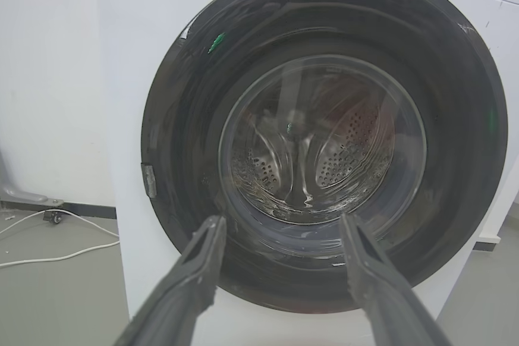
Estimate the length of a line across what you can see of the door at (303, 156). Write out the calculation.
Real size ≈ 47.9 cm
Edges: (141, 156), (505, 156)
Size in pixels = 505 - 141 = 364 px
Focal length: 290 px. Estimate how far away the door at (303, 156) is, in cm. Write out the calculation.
Depth = focal length · real size / size in pixels = 290 · 47.9 / 364 = 38.2 cm
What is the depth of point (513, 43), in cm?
37.0
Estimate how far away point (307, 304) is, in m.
0.489
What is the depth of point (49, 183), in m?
1.029
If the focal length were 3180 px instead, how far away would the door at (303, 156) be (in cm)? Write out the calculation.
Depth = focal length · real size / size in pixels = 3180 · 47.9 / 364 = 418.5 cm
